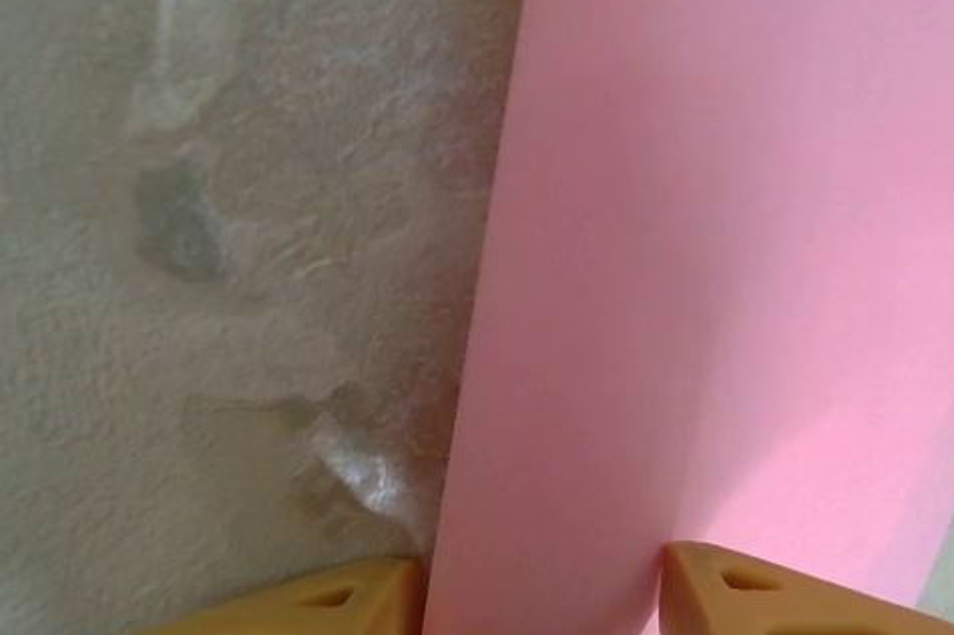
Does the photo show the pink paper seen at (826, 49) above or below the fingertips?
above
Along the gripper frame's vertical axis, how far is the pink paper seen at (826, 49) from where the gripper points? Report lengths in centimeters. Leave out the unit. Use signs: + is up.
5.9
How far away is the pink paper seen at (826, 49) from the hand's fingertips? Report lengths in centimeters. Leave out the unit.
6.9
